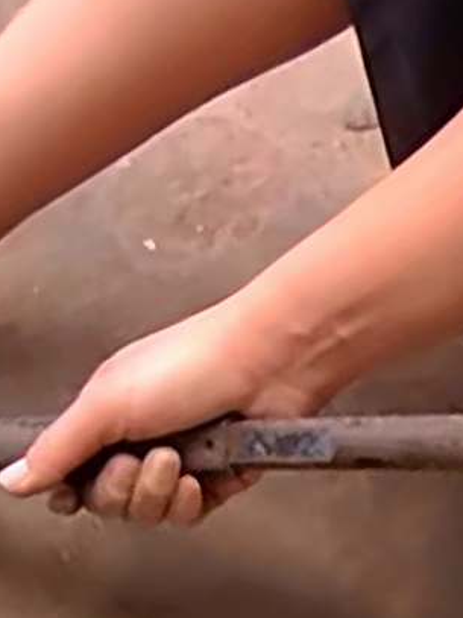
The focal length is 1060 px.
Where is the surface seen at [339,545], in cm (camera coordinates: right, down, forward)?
(5.1, 11.3, 51.8)

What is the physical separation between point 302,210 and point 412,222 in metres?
0.25

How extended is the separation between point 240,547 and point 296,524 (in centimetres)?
3.0

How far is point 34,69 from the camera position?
456 mm

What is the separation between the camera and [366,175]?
2.145ft

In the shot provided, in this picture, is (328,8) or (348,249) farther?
(328,8)

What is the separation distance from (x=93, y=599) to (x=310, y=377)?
178 millimetres

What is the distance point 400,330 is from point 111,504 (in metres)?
0.13

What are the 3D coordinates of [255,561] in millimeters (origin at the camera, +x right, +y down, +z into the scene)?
(11, 121, 518)

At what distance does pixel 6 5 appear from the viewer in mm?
770

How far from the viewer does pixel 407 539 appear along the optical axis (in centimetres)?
52.1

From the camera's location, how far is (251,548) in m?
0.52

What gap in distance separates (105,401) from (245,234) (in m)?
0.25

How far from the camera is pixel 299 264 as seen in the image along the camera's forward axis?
40.2 cm

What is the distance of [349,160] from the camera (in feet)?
2.17

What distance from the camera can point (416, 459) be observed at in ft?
1.24

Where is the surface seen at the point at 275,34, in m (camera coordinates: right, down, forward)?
(0.018, -0.116, 0.446)

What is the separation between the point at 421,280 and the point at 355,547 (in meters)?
0.18

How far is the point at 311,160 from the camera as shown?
26.08 inches
